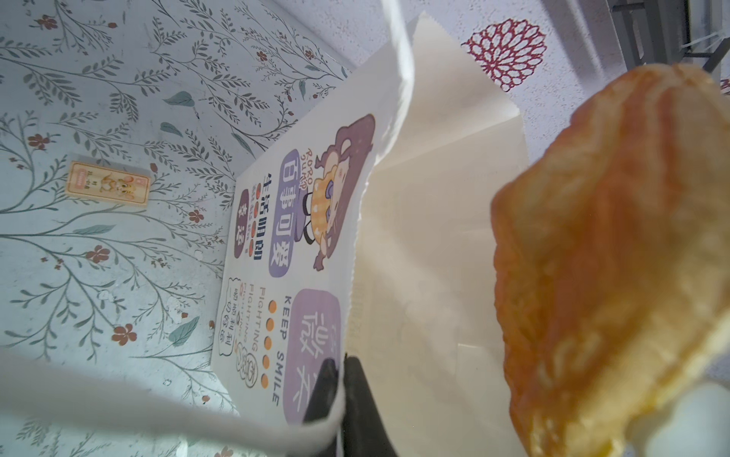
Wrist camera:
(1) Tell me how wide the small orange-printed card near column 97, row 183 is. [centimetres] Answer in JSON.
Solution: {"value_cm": 3.0}
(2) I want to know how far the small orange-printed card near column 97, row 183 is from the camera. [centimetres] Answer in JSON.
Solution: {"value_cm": 24.3}
